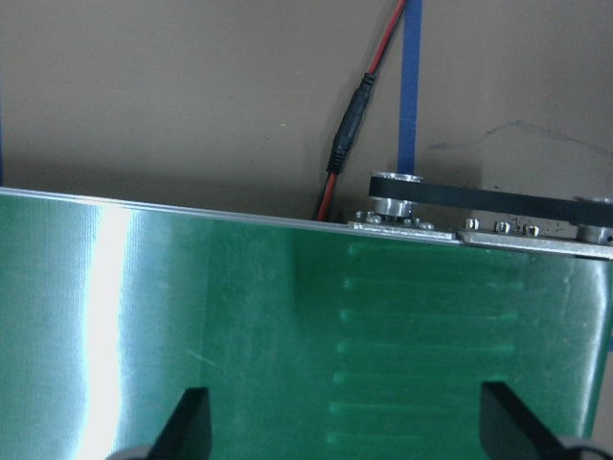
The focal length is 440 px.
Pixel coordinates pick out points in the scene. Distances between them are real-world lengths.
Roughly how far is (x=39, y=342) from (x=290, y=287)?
11.7cm

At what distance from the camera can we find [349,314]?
20.3 centimetres

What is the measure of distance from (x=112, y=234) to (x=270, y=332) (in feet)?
0.272

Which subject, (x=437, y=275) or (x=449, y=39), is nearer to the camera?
(x=437, y=275)

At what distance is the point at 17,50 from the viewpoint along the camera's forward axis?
0.247 meters

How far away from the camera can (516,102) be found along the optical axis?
10.09 inches

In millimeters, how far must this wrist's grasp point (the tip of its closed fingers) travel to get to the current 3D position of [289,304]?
53

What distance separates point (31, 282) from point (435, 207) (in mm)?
211

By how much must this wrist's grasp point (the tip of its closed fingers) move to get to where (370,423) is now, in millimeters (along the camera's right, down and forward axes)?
(17, 32, 49)

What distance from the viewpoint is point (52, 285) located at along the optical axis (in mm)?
198

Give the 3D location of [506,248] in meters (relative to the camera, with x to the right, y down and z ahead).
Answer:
(0.087, 0.010, 0.198)

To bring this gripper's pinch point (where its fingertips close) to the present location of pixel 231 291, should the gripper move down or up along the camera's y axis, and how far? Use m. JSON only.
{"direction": "up", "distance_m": 0.031}

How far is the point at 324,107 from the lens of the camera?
254 millimetres

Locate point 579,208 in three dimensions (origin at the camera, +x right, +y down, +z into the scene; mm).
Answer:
(119, -8, 196)

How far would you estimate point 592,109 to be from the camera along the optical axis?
0.258 metres

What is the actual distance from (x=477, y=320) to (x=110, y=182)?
211 millimetres

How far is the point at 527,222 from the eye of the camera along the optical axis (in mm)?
204

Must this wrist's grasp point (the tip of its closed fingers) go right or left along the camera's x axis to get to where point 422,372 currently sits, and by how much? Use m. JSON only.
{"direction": "right", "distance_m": 0.041}

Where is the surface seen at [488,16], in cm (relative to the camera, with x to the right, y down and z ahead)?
(10.0, -12.0, 25.1)

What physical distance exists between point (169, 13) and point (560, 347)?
0.873ft

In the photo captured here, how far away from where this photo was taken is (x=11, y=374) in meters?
0.202

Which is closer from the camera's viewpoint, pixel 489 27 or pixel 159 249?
pixel 159 249

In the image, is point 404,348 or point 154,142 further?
point 154,142

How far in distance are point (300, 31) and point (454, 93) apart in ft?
0.312

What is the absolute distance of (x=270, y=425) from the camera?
20.8cm
